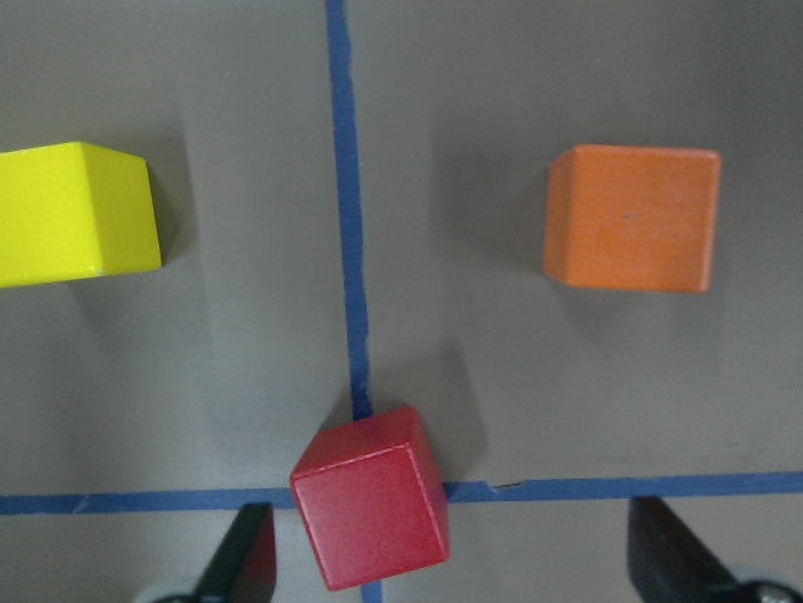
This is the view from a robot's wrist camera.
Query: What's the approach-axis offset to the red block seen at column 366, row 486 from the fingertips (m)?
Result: Something like 0.056 m.
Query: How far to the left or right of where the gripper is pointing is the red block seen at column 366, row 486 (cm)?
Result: Estimate: 2.6 cm left.
